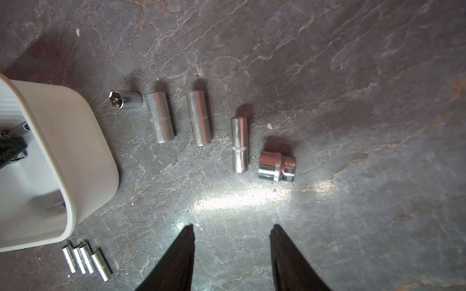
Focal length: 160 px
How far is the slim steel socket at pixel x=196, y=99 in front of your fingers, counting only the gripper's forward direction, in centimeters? Roughly 8.7 centimeters ahead of the tips.
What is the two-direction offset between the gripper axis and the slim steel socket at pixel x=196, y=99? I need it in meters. Shift 0.032 meters left and 0.055 meters up.
